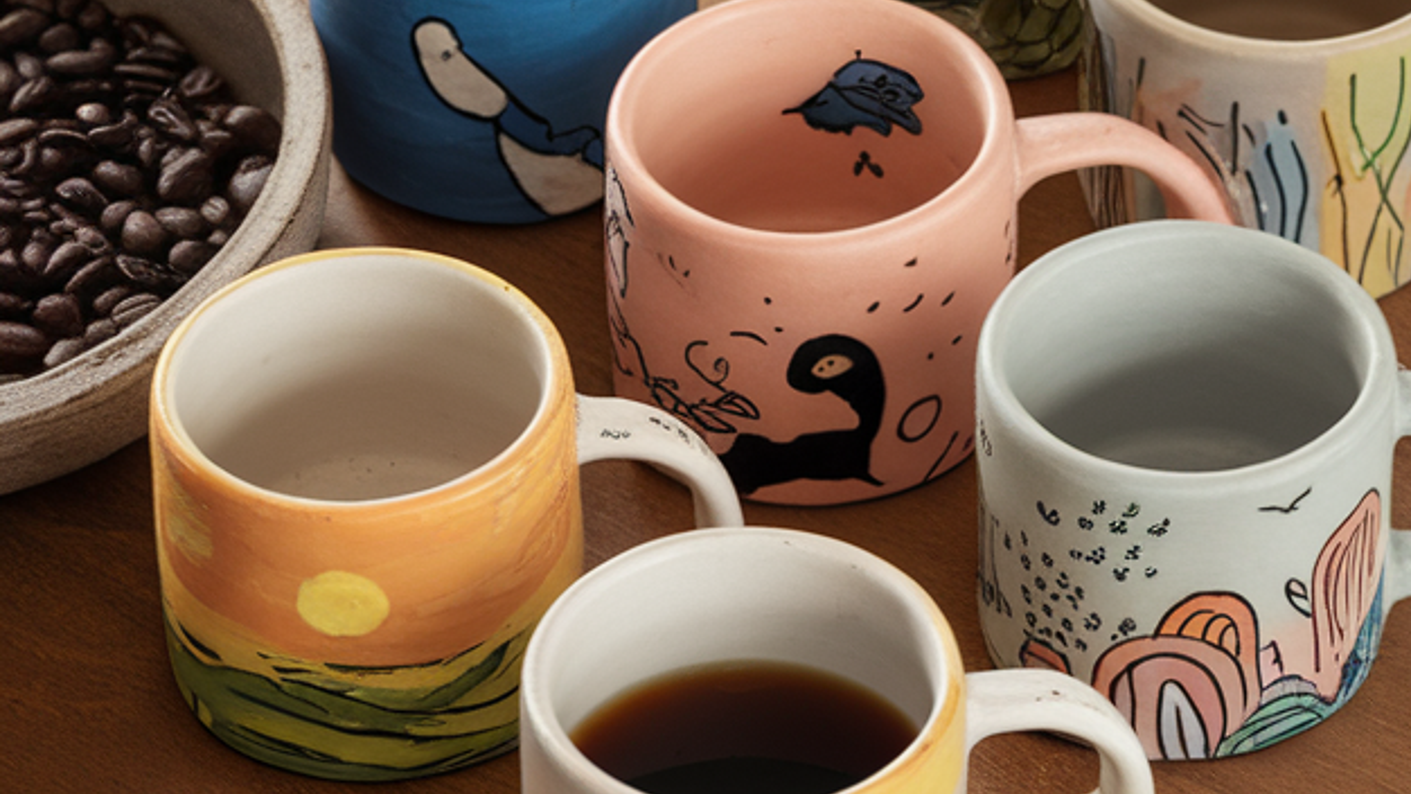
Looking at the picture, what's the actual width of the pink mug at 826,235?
9.2cm.
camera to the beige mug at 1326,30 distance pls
103.5cm.
